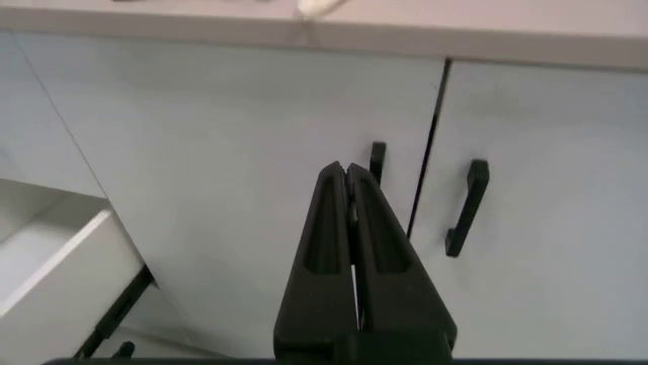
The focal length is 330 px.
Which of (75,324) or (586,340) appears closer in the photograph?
(586,340)

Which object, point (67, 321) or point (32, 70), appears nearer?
point (32, 70)

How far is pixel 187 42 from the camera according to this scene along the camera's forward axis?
0.813 feet

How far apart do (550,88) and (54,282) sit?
1.790 feet

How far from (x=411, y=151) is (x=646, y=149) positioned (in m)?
0.151

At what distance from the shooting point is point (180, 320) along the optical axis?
0.623 m

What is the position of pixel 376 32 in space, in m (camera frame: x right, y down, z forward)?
(0.034, -0.095, 0.207)

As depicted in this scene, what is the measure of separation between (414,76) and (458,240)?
14.3 centimetres

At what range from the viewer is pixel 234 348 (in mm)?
641

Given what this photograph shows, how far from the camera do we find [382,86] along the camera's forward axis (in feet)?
0.760

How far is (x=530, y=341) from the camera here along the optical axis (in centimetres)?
37.0

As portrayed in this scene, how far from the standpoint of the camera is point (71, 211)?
65.2 cm

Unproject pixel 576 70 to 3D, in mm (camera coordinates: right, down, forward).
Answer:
(155, -69, 199)

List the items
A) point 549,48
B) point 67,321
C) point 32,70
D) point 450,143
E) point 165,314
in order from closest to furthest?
point 549,48 < point 450,143 < point 32,70 < point 67,321 < point 165,314

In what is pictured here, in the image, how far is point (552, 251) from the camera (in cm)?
28.6

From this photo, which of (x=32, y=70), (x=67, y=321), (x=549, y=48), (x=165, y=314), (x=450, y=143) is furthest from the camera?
(x=165, y=314)

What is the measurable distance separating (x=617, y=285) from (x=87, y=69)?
1.683ft

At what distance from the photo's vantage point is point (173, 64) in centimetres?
26.5

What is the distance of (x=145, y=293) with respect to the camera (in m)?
0.587

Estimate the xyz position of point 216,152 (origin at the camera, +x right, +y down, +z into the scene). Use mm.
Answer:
(-102, -30, 316)

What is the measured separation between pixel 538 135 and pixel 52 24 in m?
0.381

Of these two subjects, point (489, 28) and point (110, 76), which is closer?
point (489, 28)

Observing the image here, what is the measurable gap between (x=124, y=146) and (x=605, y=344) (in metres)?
0.552
